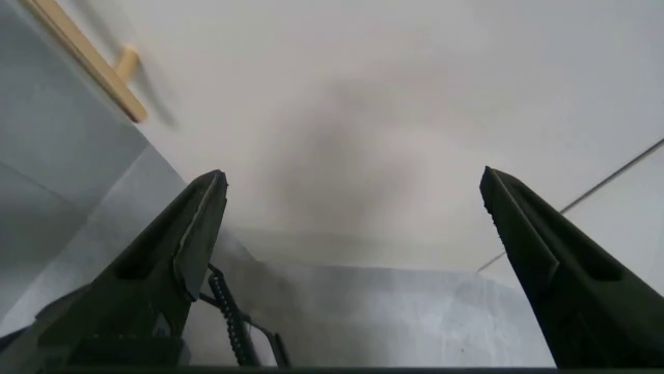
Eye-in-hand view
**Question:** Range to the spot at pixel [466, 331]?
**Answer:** 0.662 m.

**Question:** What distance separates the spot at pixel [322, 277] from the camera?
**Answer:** 0.731 m.

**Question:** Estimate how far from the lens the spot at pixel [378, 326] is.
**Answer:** 0.682 m.

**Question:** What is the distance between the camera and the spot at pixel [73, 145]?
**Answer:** 0.730 m.

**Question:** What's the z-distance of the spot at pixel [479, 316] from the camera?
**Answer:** 0.668 m.

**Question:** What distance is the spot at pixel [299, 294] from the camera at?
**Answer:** 0.723 m.

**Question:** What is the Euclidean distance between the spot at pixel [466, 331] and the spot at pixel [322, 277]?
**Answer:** 0.307 m.

